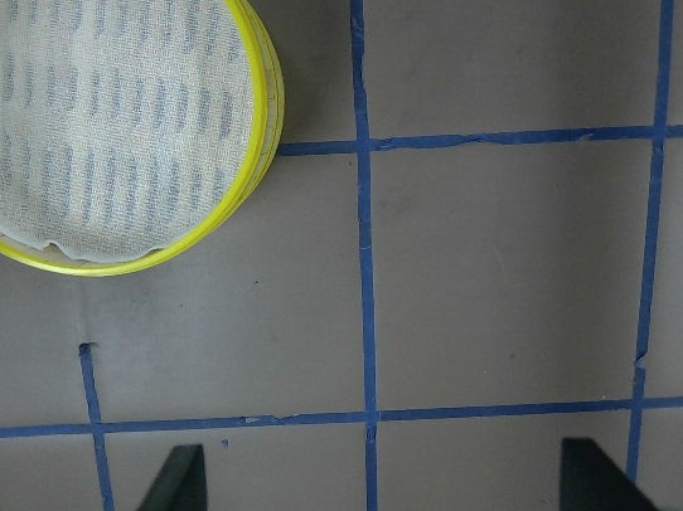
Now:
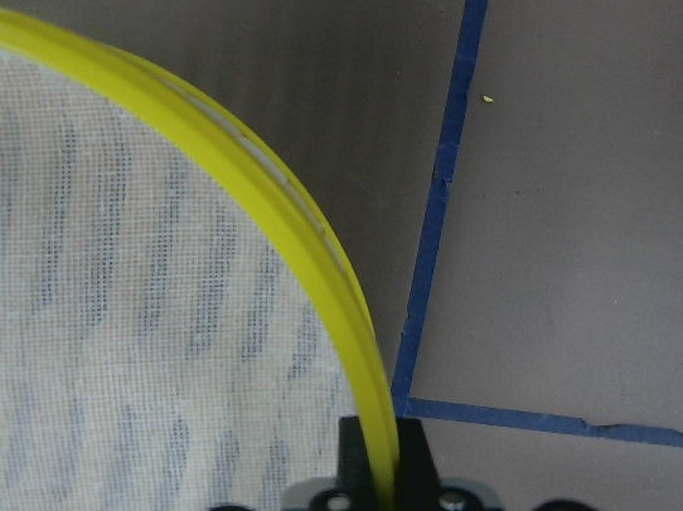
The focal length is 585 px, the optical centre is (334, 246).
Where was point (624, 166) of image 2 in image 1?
out of view
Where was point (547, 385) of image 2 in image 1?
out of view
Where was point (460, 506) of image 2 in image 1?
on the gripper
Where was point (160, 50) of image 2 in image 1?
out of view
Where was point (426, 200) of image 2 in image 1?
out of view
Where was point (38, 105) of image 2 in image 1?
out of view
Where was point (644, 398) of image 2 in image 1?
out of view
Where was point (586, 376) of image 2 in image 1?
out of view
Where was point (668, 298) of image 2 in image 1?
out of view
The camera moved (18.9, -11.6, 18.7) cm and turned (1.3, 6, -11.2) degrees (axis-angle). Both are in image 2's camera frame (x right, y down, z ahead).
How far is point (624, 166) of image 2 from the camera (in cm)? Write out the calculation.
In image 1: out of view, so can't triangulate
Estimated depth ~ 28.8 cm
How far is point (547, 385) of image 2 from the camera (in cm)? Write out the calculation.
In image 1: out of view, so can't triangulate
Estimated depth ~ 31.0 cm
